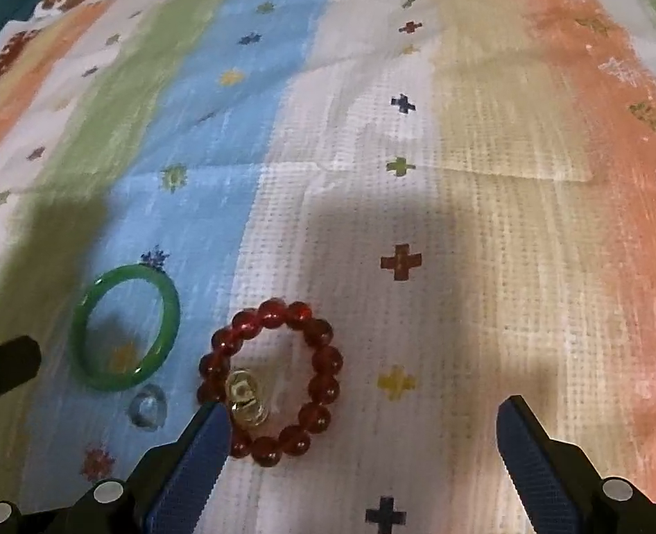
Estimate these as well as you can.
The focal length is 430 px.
Along the camera's viewing axis, the spot at x=49, y=180 is 295 millimetres out.
The spot at x=108, y=17 is at a depth of 457 millimetres.
The spot at x=358, y=2 is at a depth of 354 millimetres.
Measured point to point, the spot at x=49, y=180 and the spot at x=40, y=98 are 177 millimetres apart.
The distance from the camera to the spot at x=528, y=33 is 308 millimetres.
From the lens, the spot at x=211, y=313 is about 210 millimetres away.
